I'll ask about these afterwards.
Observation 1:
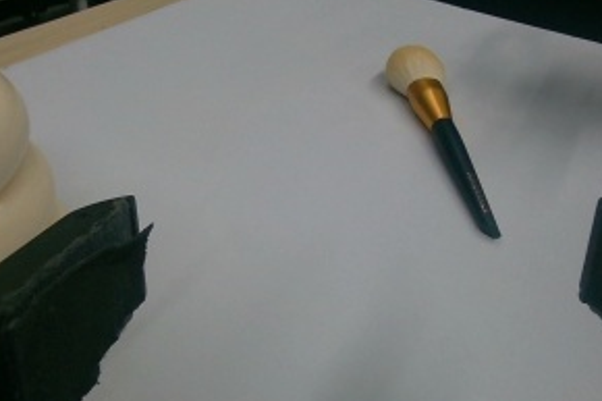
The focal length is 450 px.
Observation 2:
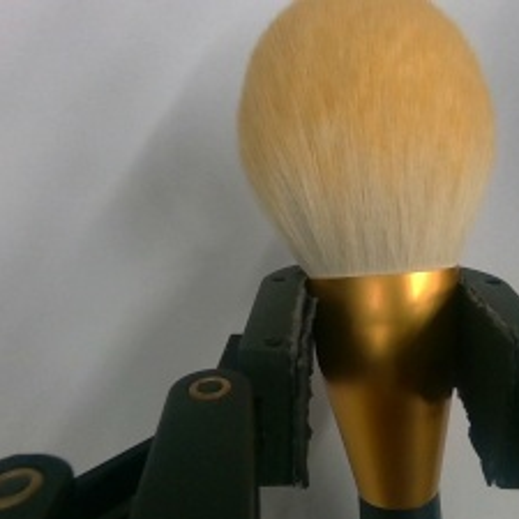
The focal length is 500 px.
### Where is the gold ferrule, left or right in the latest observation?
right

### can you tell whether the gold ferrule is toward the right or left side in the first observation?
right

